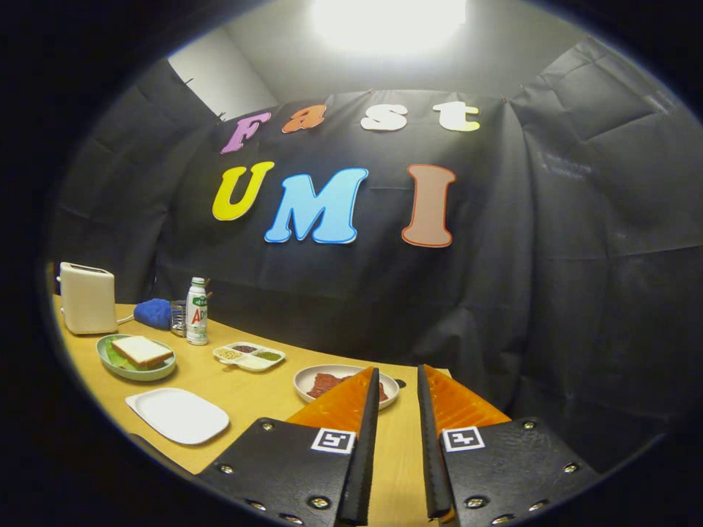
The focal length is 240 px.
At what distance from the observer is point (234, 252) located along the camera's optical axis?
0.845 meters

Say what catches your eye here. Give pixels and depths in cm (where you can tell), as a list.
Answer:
- cream toaster (87, 298)
- blue cloth (153, 312)
- pale green round plate (146, 373)
- small divided condiment dish (248, 356): 51.5 cm
- yellow wooden table (255, 399): 32.7 cm
- plastic bottle (197, 312)

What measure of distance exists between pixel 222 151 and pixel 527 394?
180.9cm

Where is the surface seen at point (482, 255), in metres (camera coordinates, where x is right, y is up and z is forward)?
(0.369, 0.028, 0.611)

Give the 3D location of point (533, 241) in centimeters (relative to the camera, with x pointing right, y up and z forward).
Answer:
(52.4, 8.3, 55.3)

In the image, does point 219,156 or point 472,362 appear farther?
point 219,156

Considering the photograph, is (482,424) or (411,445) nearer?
(482,424)

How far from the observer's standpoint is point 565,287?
0.466 meters

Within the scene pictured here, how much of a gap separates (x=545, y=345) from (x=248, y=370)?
0.770 metres

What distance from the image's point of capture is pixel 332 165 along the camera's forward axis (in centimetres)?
80.1

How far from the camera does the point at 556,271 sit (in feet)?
1.601

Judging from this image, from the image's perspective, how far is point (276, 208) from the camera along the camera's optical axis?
83.1 centimetres

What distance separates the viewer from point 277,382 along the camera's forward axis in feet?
1.369

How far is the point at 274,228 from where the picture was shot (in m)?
0.810

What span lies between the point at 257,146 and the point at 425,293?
1066 mm

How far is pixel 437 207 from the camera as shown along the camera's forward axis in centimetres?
66.7

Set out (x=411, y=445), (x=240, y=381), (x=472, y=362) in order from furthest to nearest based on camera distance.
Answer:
(x=472, y=362)
(x=240, y=381)
(x=411, y=445)

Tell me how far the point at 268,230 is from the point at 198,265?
0.407m
